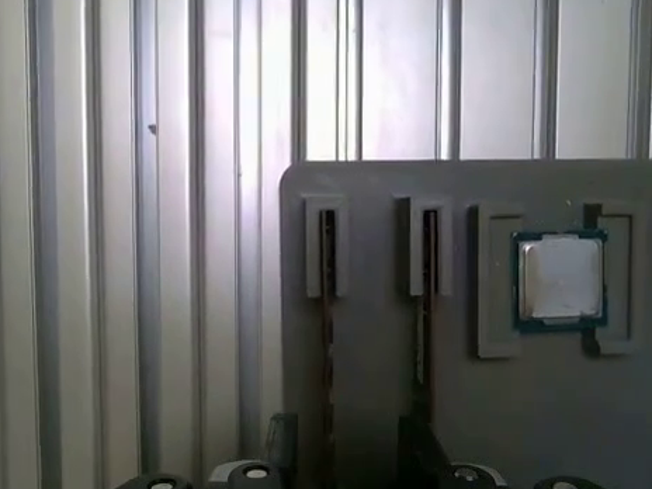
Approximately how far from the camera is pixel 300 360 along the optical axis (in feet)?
0.702

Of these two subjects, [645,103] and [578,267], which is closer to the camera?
[578,267]

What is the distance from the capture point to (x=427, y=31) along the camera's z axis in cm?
22.0

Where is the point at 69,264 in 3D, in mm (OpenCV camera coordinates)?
(-100, 8, 213)

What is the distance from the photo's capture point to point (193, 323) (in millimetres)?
217

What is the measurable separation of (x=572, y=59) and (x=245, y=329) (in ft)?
0.554

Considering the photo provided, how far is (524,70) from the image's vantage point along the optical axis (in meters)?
0.223

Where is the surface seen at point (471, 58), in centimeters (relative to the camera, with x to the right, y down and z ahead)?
(5.7, -7.3, 22.2)

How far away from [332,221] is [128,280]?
8.5 cm

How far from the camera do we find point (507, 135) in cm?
22.3

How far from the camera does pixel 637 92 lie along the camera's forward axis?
0.748 feet

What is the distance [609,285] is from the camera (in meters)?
0.210

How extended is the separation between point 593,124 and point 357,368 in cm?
13.6

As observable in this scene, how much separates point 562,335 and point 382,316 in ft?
0.236

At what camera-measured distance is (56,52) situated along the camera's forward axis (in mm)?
211

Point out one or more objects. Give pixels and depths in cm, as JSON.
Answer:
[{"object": "grey tray", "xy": [534, 409], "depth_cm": 22.0}, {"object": "ram", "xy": [326, 339], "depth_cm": 21.1}]
